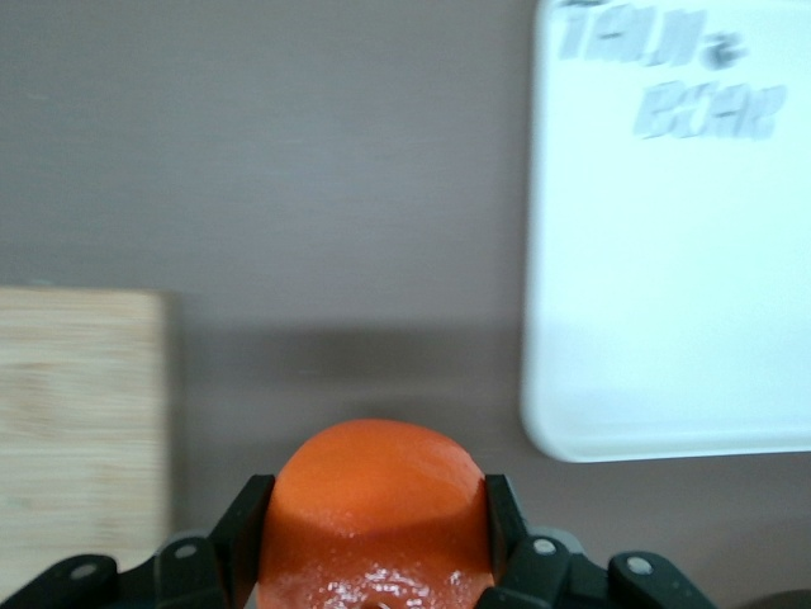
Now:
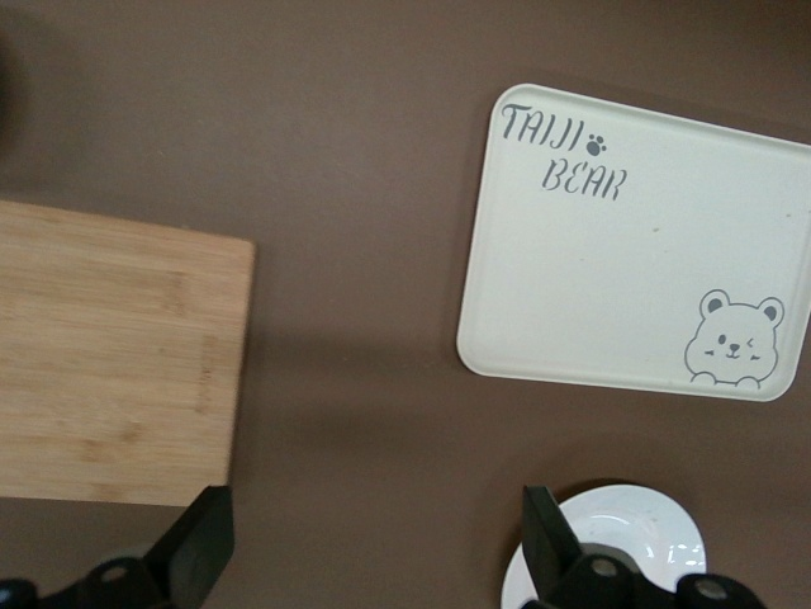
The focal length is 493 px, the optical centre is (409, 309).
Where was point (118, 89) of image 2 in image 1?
out of view
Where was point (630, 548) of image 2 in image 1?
out of view
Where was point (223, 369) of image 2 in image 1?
[136, 516]
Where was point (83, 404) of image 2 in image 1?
out of view
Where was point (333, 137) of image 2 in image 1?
[273, 98]
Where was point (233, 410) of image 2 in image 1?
hidden
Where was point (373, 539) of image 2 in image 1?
out of view
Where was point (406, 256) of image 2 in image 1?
[422, 282]
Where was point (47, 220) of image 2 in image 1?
out of view
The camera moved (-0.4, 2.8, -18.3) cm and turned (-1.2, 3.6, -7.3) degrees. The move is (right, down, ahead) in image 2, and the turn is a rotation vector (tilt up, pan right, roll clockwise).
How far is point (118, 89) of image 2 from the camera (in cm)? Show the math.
Match in image 1: out of view, so can't triangulate
Depth by eye ≈ 39.0 cm
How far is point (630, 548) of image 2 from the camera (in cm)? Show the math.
Match in image 1: out of view, so can't triangulate
Depth by eye ≈ 52.4 cm
